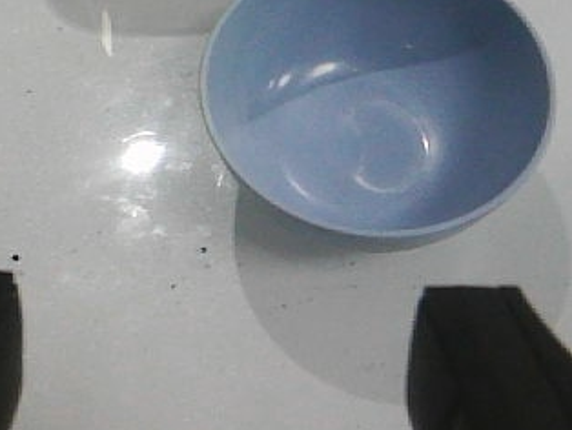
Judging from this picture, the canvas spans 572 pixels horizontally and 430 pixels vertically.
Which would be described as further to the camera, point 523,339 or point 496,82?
point 496,82

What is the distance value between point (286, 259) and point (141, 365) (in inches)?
2.83

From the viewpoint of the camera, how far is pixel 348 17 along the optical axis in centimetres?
39.0

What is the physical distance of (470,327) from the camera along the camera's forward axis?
10.4 centimetres

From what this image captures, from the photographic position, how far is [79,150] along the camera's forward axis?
39.1cm

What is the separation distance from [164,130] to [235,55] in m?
0.05

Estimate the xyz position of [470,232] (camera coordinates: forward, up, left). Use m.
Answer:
(0.378, -0.007, -0.076)

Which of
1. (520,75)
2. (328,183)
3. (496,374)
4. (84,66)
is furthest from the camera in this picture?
(84,66)

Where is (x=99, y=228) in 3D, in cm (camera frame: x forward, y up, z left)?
(37.4, -0.6, 7.9)

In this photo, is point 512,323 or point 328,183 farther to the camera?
point 328,183

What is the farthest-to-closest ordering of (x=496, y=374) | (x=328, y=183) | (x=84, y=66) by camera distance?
1. (x=84, y=66)
2. (x=328, y=183)
3. (x=496, y=374)

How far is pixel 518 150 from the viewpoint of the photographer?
34.0 cm

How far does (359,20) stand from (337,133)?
0.167ft

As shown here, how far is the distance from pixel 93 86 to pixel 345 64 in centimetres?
11.6

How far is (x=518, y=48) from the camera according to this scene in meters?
0.36

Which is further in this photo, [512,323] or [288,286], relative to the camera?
[288,286]

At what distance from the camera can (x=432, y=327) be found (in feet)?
0.35

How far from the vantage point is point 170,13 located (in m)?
0.43

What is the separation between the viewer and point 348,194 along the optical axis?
380 millimetres

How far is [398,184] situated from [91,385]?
0.490ft

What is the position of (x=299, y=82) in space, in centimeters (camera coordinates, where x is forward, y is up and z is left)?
(39.7, 5.9, -0.6)

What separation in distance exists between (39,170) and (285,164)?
0.11 metres

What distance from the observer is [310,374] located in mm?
349
